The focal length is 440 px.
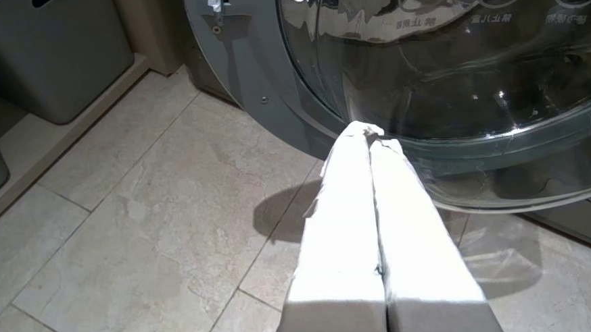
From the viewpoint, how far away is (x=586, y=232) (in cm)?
75.5

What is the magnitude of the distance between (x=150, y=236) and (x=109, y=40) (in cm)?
40.9

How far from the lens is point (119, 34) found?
3.070ft

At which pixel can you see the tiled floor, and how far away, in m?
(131, 247), 0.808 m

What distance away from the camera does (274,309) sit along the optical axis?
752mm

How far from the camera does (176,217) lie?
842mm

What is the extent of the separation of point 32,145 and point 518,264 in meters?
0.945

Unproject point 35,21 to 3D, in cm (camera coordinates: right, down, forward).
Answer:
(-42.3, -23.5, 75.1)

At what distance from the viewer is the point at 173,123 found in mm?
966

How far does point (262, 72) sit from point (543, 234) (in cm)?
68.7

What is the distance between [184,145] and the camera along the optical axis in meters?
0.936

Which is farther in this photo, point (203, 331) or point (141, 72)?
point (141, 72)

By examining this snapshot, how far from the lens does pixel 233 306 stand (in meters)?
0.748

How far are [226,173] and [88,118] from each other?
31.3 cm

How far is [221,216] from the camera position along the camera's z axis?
841mm

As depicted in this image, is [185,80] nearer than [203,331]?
No

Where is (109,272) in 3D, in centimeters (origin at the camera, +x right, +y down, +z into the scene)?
(-32.2, 18.6, 78.3)
